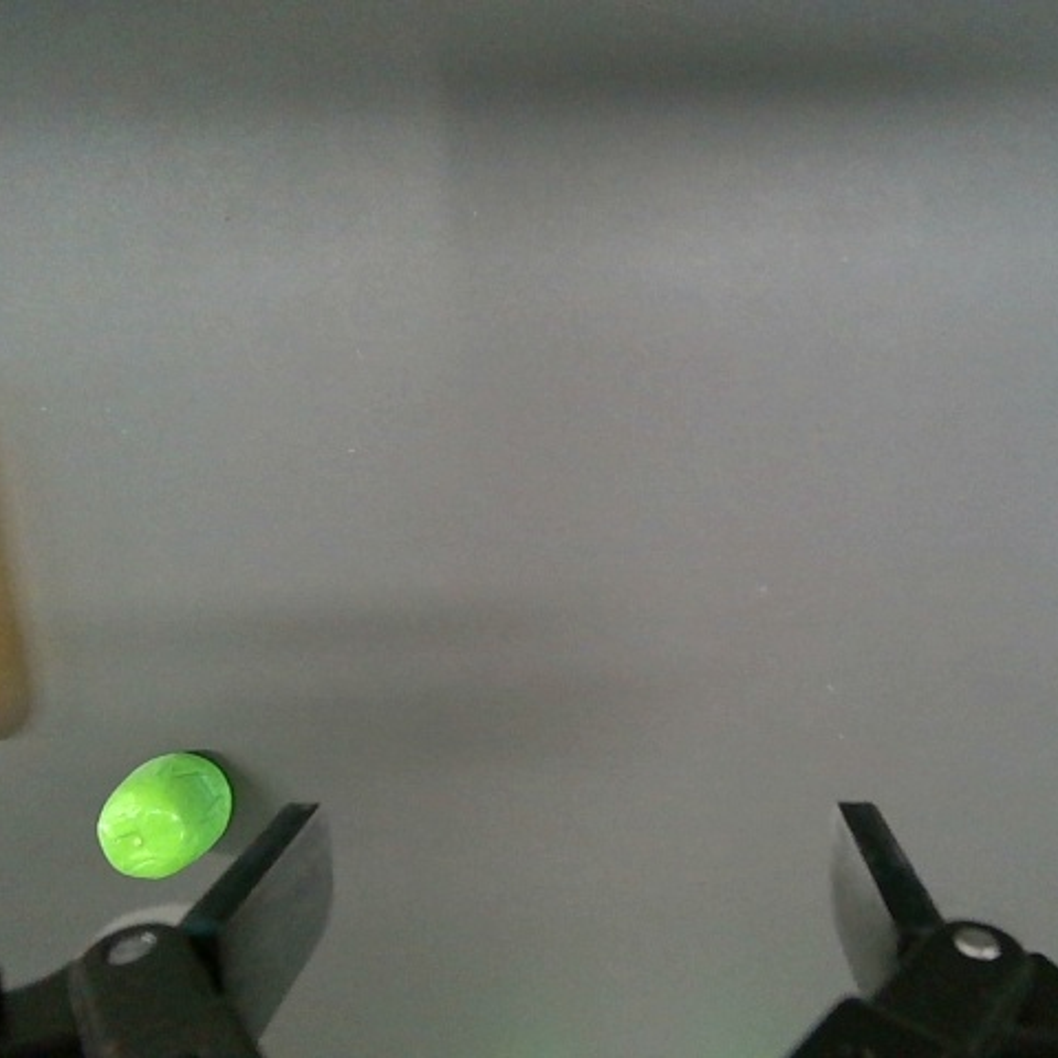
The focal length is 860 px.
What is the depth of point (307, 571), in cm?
58.5
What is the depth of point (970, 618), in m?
0.586
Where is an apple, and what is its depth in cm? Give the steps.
Pixel: (164, 816)
Opposite edges: (126, 776), (204, 854)
Size in the image = sqrt((204 - 126)^2 + (854 - 776)^2) = 110 px
Physical size ≈ 7.5 cm
Depth = focal length * physical size / size in the image = 860 * 7.5 / 110 = 58.6 cm
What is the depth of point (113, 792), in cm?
57.4
